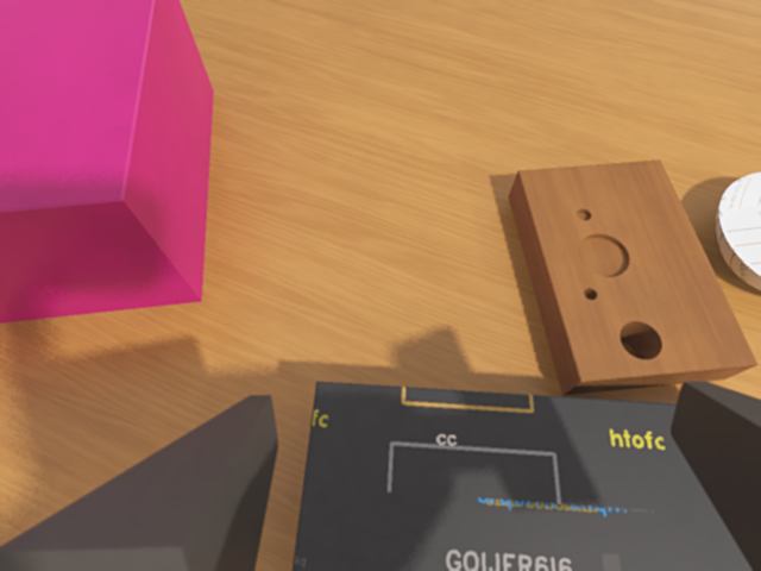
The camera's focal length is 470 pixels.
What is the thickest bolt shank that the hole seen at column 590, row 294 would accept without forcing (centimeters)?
0.6 cm
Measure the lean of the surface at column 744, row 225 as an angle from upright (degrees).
90°
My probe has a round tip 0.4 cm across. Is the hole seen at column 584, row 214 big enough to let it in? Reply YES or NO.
YES
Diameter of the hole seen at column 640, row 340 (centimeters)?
1.8 cm
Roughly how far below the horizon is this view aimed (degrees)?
63°
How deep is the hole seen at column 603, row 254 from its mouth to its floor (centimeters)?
0.4 cm
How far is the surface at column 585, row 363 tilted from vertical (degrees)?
90°
